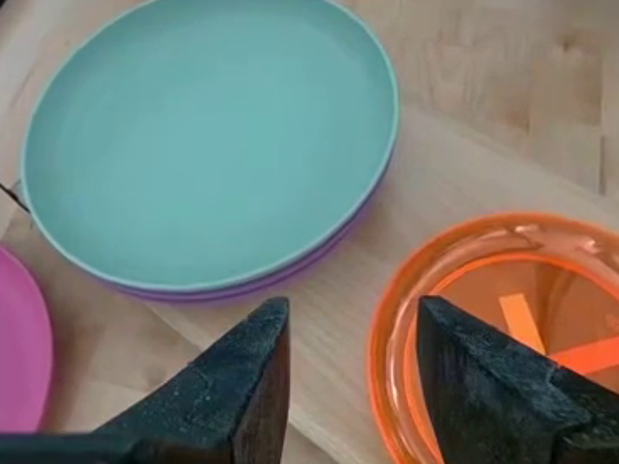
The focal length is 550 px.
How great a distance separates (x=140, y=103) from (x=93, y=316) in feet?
0.43

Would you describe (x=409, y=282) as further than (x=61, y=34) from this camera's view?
No

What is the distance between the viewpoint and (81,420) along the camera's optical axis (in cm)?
30.0

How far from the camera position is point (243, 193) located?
29.0cm

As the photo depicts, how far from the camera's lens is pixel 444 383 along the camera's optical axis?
90mm

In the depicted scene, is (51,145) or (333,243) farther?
(51,145)

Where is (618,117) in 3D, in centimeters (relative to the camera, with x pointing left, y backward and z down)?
(-21.2, -37.5, -7.9)

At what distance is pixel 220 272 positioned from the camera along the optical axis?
0.26 m

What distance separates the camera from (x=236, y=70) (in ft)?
1.05

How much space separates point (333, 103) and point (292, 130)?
0.03 meters

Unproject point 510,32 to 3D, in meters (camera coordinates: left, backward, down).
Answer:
(-0.154, -0.419, -0.153)

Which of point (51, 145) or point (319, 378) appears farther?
point (51, 145)

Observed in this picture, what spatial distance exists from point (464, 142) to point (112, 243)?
0.20 m

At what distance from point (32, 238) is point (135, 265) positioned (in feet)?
0.46

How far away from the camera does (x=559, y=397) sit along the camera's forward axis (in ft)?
0.21

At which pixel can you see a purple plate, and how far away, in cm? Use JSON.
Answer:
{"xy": [270, 282], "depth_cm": 24.8}

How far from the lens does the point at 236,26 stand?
32.3 centimetres

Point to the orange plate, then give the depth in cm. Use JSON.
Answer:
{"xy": [555, 329], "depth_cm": 26.1}

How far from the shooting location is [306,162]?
0.29 meters
